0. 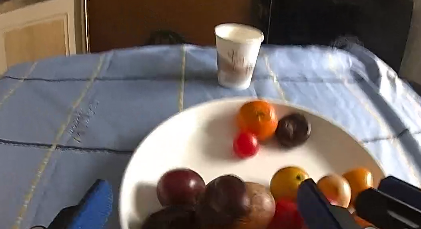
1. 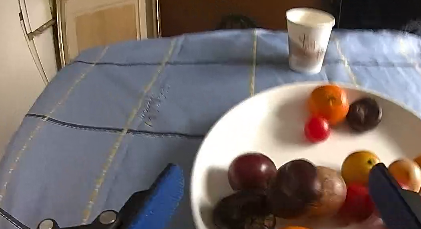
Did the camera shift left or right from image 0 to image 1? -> left
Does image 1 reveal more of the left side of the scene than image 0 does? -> yes
